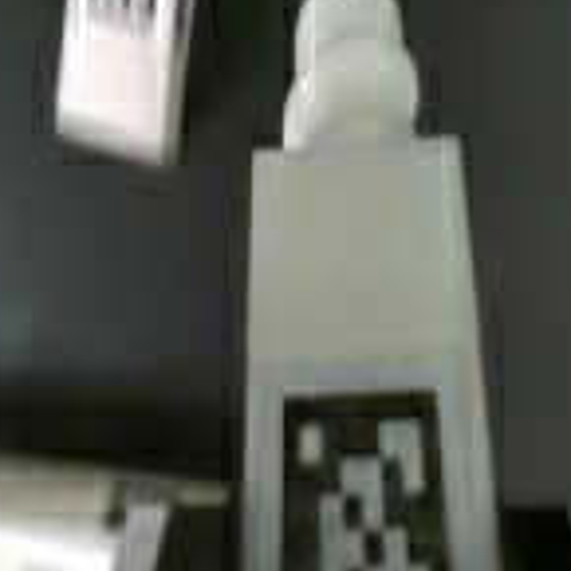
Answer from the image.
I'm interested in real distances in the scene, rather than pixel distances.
(1) How far is the point at (179, 206) from the point at (53, 242)?
Solution: about 43 mm
(2) For the log: distance between the point at (21, 352) and the point at (277, 88)?
Solution: about 102 mm
(3) does the camera sit more than 300 mm from the point at (167, 135)
Solution: no
(4) depth of the point at (179, 206)
Solution: about 218 mm
